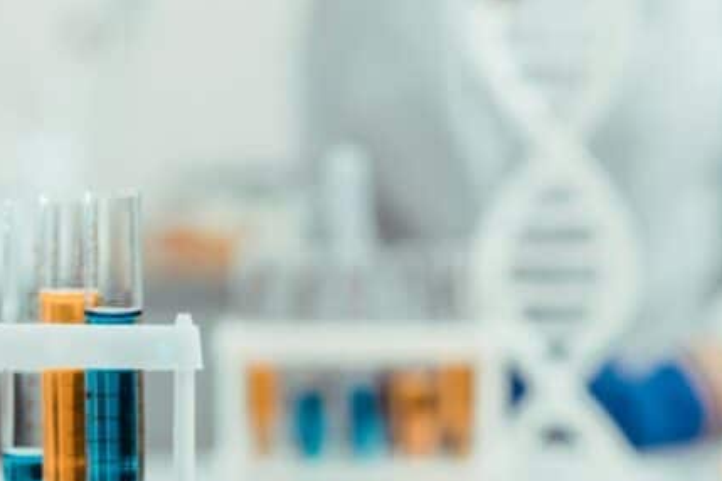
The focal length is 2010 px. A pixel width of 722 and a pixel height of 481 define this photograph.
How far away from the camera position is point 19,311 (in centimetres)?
72

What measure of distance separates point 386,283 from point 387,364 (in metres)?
0.05

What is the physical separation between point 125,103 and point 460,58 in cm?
173

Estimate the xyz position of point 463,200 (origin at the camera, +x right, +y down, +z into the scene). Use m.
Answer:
(0.12, -0.05, 2.30)

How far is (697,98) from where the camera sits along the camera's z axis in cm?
239

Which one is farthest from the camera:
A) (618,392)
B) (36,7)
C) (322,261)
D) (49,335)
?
(36,7)

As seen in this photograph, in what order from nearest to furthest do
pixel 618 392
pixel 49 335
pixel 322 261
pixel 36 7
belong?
pixel 49 335
pixel 322 261
pixel 618 392
pixel 36 7

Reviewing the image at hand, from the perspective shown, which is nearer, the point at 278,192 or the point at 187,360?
the point at 187,360

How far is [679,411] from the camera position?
164cm

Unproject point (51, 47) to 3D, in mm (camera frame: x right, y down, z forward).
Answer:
(-586, -364, 3769)

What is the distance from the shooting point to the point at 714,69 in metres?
2.40

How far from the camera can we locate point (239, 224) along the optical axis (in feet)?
12.0

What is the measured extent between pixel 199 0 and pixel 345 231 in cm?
268

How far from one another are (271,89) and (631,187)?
1738mm

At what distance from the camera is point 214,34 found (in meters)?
3.99

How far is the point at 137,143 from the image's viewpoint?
3873 millimetres

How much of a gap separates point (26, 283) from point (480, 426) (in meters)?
0.62

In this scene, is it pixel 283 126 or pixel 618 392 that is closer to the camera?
pixel 618 392

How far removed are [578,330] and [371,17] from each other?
42.6 inches

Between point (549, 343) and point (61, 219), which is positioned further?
point (549, 343)

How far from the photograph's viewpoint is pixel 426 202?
2.31 m

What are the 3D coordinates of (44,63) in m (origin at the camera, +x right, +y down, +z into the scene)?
(-0.60, -0.33, 3.76)

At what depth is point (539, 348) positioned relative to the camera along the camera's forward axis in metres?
1.45
